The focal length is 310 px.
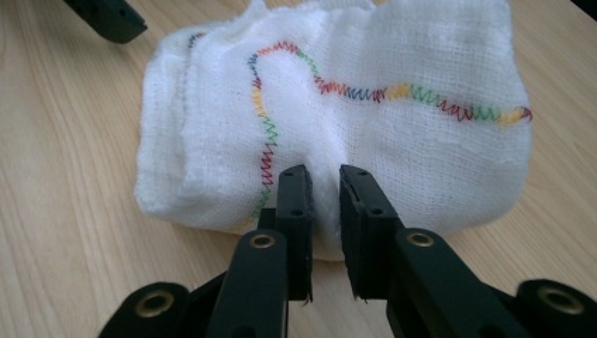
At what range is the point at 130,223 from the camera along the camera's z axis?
126 mm

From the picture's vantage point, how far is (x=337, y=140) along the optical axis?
0.392ft

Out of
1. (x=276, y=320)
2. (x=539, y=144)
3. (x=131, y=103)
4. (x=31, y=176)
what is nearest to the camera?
(x=276, y=320)

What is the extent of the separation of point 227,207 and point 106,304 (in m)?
0.063

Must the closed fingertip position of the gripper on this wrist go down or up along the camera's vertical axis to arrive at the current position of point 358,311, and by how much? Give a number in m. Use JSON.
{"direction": "down", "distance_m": 0.054}

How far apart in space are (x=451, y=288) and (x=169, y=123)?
0.098 meters

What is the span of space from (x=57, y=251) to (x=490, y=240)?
199 millimetres

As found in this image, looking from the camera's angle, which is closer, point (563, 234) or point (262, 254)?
point (262, 254)

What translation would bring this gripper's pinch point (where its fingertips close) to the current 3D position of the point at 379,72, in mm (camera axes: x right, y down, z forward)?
(22, -43, 4)

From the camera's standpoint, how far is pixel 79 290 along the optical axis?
0.365ft

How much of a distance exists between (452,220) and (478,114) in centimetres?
3.8

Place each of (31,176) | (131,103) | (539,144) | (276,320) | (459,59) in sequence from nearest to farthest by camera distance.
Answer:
1. (276,320)
2. (459,59)
3. (31,176)
4. (131,103)
5. (539,144)

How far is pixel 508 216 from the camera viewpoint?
171 mm

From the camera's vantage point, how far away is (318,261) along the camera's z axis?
0.136 m

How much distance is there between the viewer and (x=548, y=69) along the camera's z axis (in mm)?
252

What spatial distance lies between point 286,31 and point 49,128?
0.115 meters

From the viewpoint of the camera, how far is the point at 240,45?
0.129 meters

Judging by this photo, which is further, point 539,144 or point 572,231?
point 539,144

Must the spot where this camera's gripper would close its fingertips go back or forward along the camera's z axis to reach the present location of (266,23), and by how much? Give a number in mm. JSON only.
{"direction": "forward", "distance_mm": 29}

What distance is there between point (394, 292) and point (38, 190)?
0.140m

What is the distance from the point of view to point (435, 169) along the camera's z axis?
10.2 cm

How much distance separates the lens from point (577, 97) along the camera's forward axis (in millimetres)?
242

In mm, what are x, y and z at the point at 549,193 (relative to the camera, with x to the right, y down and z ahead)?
(155, 15, 186)

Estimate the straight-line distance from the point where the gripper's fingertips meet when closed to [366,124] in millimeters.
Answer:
30

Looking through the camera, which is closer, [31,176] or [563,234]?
[31,176]

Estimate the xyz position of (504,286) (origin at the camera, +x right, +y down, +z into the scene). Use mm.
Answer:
(102, 58, 150)

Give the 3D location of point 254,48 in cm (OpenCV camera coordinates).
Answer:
(-1.8, -5.0, 12.8)
